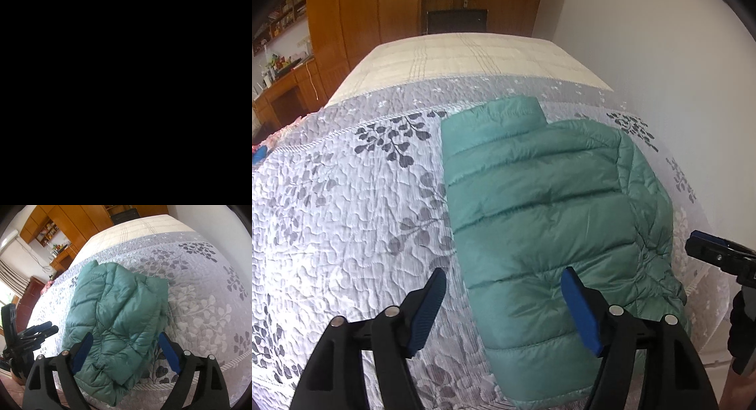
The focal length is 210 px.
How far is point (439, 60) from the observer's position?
20.39 inches

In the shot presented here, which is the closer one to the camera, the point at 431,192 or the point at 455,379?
the point at 455,379

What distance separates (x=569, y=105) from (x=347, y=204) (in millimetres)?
498

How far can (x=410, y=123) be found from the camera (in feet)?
1.108

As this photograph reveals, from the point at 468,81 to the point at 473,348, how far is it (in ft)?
1.744

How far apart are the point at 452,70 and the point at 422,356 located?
24.48 inches

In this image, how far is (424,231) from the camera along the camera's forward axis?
0.778 ft

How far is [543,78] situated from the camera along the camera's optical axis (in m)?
0.515

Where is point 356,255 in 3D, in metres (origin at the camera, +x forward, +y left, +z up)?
(0.206, 0.187, -0.060)

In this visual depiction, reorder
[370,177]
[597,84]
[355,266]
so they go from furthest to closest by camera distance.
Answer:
[597,84]
[370,177]
[355,266]

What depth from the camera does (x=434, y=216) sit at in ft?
0.822

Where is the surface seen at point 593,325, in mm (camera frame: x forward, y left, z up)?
(68, -37, -48)

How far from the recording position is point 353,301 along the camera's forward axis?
17.6 cm

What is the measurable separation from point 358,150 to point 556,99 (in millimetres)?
445

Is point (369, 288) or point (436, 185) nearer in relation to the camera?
point (369, 288)

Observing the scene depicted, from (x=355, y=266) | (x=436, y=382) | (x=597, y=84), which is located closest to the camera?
(x=436, y=382)

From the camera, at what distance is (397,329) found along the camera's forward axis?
0.201ft

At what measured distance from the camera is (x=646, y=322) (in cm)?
6.2

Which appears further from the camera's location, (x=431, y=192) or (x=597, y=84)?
(x=597, y=84)

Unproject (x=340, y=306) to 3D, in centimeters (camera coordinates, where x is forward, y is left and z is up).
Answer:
(16.9, 20.1, -12.0)

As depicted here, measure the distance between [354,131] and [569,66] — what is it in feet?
2.504

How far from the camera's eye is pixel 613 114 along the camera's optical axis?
0.477 meters

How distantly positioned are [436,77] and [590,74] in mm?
585
